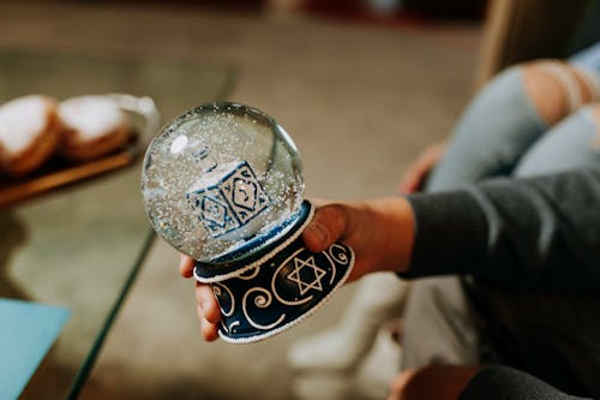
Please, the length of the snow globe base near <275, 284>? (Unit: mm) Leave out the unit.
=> 96
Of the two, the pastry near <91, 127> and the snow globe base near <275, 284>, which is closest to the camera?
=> snow globe base
